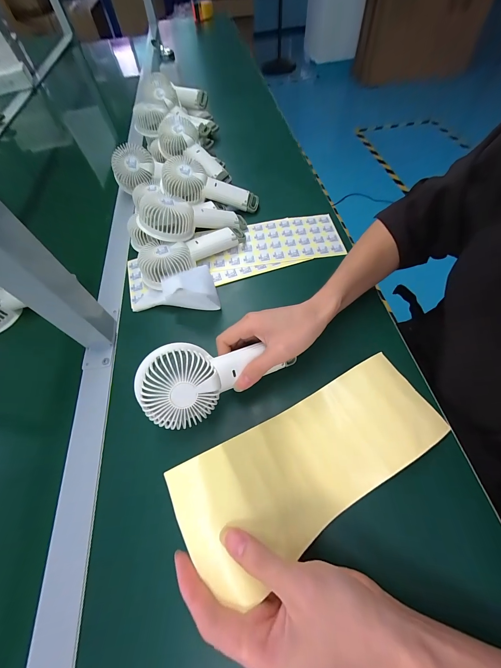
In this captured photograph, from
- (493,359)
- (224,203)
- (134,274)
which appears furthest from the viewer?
(224,203)

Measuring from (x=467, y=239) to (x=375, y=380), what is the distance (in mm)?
175

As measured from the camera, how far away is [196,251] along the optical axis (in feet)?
1.344

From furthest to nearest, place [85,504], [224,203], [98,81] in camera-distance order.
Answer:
[98,81] → [224,203] → [85,504]

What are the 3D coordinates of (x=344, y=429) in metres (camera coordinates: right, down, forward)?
(0.109, 0.110, 0.285)

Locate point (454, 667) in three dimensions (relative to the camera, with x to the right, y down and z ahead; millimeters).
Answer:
(130, 213, 158)

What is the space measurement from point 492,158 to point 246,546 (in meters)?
0.370

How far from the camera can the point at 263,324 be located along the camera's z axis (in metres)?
0.273

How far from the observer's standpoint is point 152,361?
26.0cm

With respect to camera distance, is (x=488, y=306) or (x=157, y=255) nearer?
(x=488, y=306)

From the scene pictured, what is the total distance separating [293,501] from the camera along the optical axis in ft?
0.786

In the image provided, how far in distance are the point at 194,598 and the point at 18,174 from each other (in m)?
1.245

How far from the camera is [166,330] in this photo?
0.386 m

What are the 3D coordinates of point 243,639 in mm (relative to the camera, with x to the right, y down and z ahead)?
(-5, 200, 162)

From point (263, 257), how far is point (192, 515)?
0.366 metres

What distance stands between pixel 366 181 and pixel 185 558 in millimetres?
1981

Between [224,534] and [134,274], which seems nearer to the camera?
[224,534]

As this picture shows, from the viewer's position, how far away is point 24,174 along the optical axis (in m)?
0.860

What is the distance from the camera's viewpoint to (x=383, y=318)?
0.351 m

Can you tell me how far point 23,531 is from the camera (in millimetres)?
651

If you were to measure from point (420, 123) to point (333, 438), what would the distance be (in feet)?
8.138

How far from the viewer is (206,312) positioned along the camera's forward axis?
38.2 centimetres

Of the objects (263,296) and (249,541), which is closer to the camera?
(249,541)
